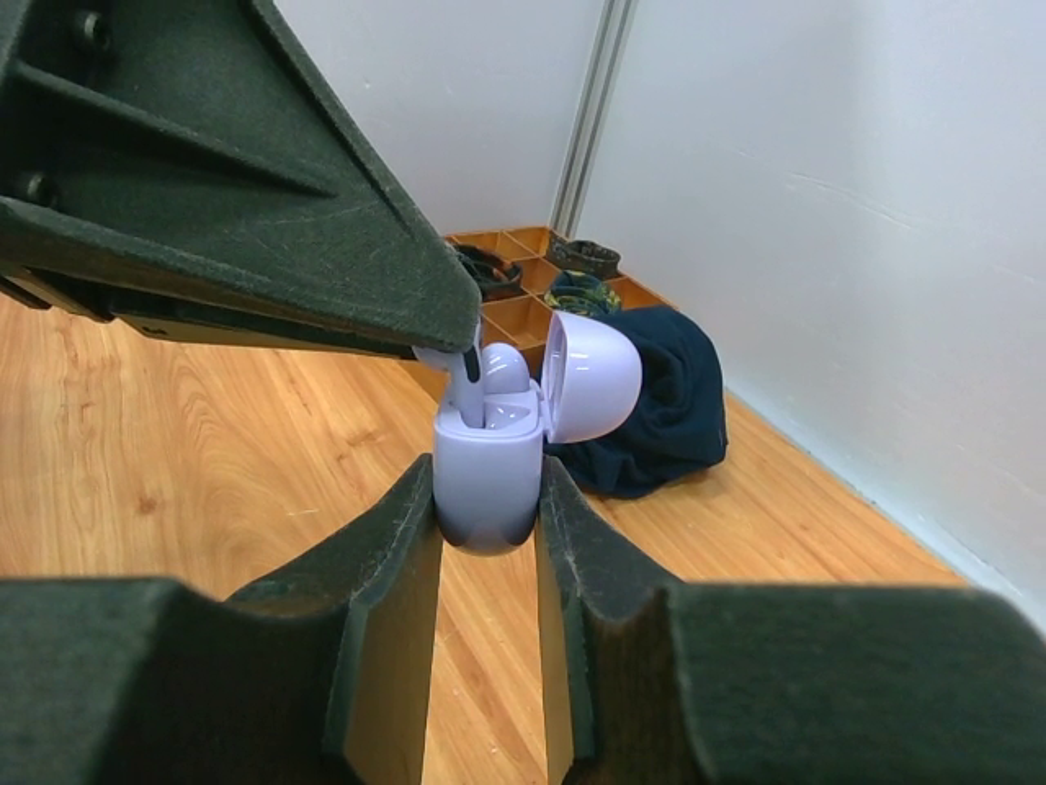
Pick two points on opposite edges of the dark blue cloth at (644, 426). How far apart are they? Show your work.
Physical size ≈ 17.3 cm
Edges: (617, 496), (687, 318)
Apparent size = √((687 - 617)² + (496 - 318)²) = 191 px
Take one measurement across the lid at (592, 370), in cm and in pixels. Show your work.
Physical size ≈ 2.3 cm
Edges: (579, 440), (601, 323)
Apparent size = √((601 - 579)² + (440 - 323)²) = 119 px
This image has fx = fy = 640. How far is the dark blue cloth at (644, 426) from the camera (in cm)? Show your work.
Distance = focal length · physical size / apparent size = 640 · 17.3 / 191 = 58.0 cm
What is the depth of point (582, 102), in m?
0.883
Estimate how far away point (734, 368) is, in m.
0.768
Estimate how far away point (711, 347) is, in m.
0.568
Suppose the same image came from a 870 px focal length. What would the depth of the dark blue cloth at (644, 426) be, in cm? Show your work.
Distance = focal length · physical size / apparent size = 870 · 17.3 / 191 = 78.8 cm
